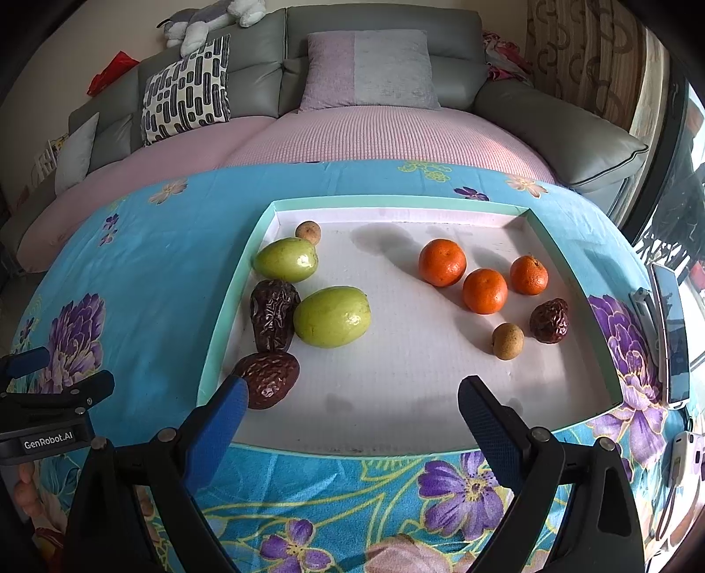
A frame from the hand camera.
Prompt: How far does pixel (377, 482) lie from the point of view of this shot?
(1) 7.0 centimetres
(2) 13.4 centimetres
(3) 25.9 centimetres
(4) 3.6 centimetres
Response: (2)

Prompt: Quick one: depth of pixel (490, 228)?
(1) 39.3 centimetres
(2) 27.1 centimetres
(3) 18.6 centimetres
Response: (2)

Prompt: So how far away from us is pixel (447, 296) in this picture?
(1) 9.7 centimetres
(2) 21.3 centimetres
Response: (2)

